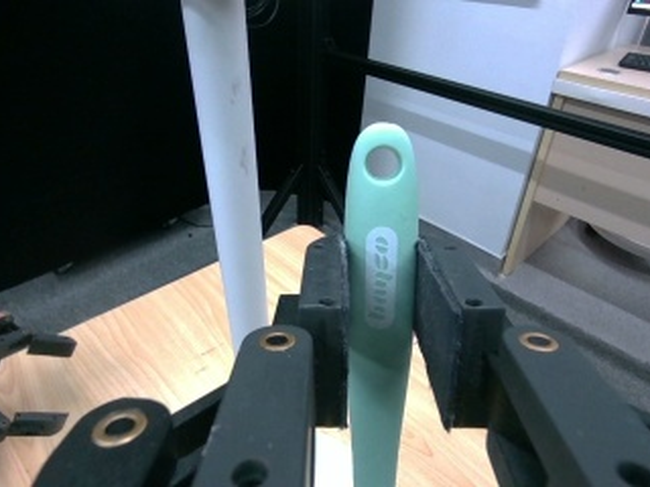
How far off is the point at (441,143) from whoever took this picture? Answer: Approximately 160 cm.
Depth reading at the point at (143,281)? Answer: Approximately 159 cm.
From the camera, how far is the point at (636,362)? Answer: Approximately 130 cm.
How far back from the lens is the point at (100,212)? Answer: Approximately 145 cm.
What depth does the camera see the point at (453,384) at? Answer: Approximately 8 cm.
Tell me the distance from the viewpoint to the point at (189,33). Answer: Approximately 14 cm.
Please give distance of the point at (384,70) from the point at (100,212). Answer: Approximately 100 cm.
